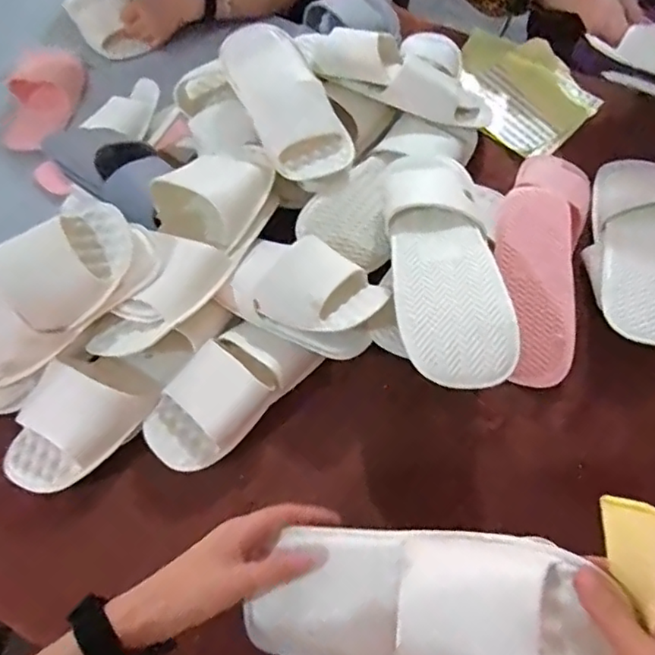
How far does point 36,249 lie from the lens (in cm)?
60.3

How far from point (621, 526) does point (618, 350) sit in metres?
0.351

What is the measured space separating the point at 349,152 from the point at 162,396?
1.182 feet

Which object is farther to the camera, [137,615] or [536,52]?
[536,52]

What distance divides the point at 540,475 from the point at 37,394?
0.529 metres

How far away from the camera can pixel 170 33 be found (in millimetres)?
1129

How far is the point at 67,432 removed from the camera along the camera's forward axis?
609mm

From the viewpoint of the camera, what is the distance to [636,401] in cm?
63.7

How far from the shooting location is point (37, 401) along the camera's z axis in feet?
2.069

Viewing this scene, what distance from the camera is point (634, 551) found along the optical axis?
1.122 ft

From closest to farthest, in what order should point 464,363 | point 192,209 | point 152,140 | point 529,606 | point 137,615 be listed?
point 529,606, point 137,615, point 464,363, point 192,209, point 152,140

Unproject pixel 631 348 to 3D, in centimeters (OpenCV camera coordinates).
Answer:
(33.9, 2.4, 65.1)

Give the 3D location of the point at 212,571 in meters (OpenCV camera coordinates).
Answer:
(-0.081, 0.174, 0.437)

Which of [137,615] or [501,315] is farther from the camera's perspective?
[501,315]

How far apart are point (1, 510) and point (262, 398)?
29.2cm

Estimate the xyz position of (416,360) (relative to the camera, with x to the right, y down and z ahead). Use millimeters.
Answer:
(87, 32, 583)

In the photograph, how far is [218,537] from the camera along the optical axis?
17.83 inches

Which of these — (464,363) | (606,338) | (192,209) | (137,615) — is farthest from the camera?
(192,209)

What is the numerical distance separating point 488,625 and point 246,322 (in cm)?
40.9

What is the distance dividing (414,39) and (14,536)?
0.837m

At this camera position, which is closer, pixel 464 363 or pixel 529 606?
pixel 529 606

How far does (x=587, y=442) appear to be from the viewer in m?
0.634

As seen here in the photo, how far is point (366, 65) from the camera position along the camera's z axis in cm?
78.6
